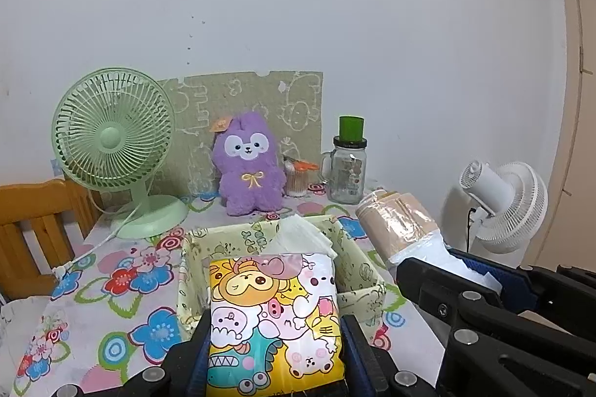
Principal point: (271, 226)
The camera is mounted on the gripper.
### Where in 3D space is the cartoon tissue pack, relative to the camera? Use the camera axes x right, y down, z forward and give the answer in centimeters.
[-0.1, 3.1, 10.2]

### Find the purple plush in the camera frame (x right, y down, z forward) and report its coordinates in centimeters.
[-6.0, -15.0, 58.6]

